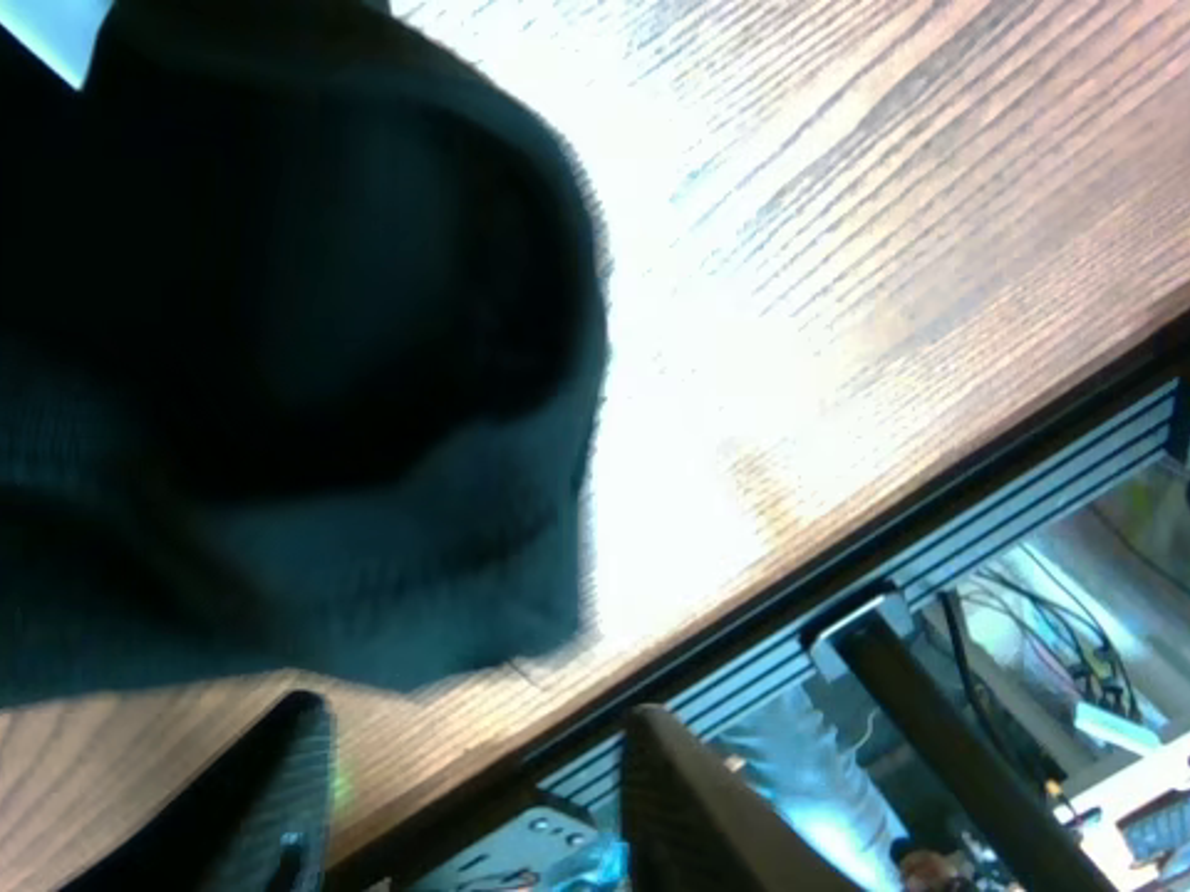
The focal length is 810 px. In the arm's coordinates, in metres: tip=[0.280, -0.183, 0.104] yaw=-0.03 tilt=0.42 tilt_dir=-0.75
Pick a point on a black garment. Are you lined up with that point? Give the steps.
Black garment: at (145, 335)
Going straight down, the gripper lands at: (326, 317)
Gap right in the image ≈ -0.035 m
Gap up in the image ≈ 0.000 m
Image right, in the arm's axes = (cos(yaw), sin(yaw)) = (cos(-0.03), sin(-0.03)) = (1.000, -0.030)
Image up, in the arm's axes = (-sin(yaw), cos(yaw)) = (0.030, 1.000)
Move = gap right · image right + gap up · image up = -0.035 · (1.000, -0.030) + 0.000 · (0.030, 1.000) = (-0.035, 0.001) m
Target = tip + move = (0.280, -0.183) + (-0.035, 0.001) = (0.245, -0.182) m
Distance to move = √((-0.035)² + 0.001²) = 0.035 m
Lined up (within 0.02 m)? 0.035 ≥ 0.02, so no
